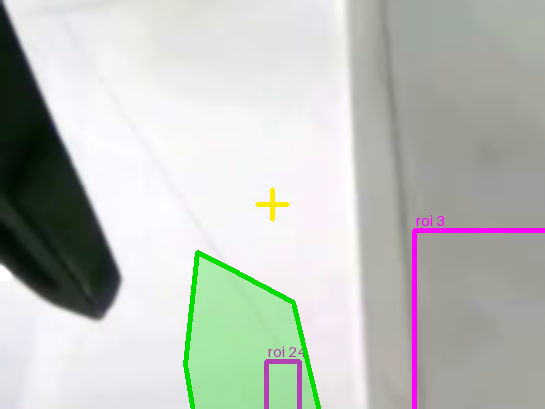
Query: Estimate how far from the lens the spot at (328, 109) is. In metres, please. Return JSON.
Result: {"result_m": 0.987}
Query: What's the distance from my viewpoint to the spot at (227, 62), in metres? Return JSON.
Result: {"result_m": 0.910}
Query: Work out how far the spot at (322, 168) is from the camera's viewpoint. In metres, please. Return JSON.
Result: {"result_m": 1.064}
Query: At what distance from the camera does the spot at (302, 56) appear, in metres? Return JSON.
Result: {"result_m": 0.910}
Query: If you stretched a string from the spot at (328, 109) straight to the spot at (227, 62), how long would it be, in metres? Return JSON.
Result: {"result_m": 0.154}
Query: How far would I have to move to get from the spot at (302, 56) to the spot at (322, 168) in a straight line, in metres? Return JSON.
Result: {"result_m": 0.204}
